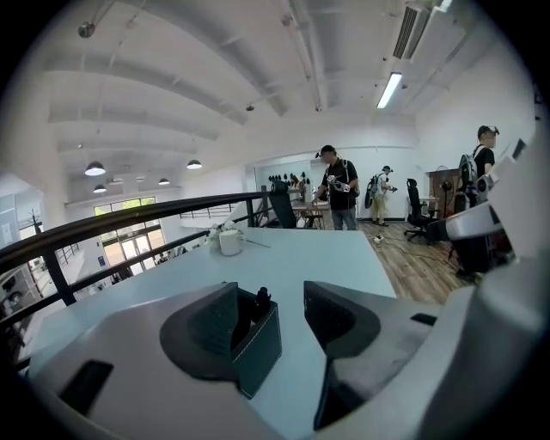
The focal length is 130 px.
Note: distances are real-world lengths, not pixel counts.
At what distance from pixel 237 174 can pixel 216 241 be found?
512.3 cm

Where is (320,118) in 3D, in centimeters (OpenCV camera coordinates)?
(150.6, -332.3, 346.3)

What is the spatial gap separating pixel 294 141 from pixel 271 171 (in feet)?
7.398

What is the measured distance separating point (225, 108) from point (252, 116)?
1.044 meters

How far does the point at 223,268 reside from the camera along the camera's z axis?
0.436 m

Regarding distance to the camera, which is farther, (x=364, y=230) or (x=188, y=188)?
(x=188, y=188)

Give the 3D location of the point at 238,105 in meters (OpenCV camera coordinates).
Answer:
(-1.134, -3.618, 3.225)

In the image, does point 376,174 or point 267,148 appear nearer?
point 376,174

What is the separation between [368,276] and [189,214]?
25.006 feet

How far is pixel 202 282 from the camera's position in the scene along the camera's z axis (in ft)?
1.176

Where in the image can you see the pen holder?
(258,347)

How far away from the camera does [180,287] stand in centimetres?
33.0

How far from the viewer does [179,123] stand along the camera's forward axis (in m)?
3.114

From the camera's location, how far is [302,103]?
10.687 ft

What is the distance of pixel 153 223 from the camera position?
222.07 inches

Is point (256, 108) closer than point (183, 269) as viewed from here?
No

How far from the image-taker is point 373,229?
2.826 meters

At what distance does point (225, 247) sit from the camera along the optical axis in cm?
51.7
